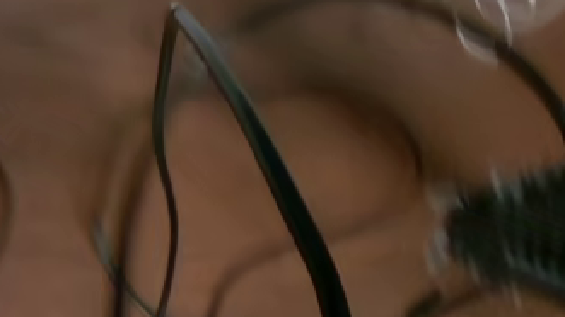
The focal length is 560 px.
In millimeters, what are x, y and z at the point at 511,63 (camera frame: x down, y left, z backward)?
(-133, -319, -750)

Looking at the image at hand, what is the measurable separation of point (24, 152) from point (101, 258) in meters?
0.095

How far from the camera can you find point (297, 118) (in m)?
0.550

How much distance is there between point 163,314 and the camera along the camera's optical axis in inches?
16.66

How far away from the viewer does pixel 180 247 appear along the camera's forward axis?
1.473ft

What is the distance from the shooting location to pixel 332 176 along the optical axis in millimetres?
540

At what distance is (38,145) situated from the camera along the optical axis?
1.428 ft

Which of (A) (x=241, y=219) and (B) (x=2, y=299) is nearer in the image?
(B) (x=2, y=299)

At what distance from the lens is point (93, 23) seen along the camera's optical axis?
49.5cm

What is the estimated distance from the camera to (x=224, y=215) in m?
0.476

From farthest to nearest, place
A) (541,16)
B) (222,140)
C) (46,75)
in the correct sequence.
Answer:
1. (541,16)
2. (222,140)
3. (46,75)

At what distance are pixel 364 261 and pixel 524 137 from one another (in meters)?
0.328

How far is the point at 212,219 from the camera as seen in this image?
0.471 metres

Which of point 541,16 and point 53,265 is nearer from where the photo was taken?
point 53,265

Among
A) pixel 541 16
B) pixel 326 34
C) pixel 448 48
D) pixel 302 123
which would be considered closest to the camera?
pixel 302 123

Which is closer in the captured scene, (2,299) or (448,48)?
(2,299)

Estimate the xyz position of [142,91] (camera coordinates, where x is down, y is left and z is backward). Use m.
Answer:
(-0.056, 0.116, -0.489)

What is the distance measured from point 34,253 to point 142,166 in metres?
0.103

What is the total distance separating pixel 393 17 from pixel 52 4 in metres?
0.374

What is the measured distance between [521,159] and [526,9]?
27.8cm

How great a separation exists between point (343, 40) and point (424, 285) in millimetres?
280

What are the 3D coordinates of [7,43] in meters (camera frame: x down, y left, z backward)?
(-0.087, 0.208, -0.456)

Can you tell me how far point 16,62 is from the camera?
453 millimetres
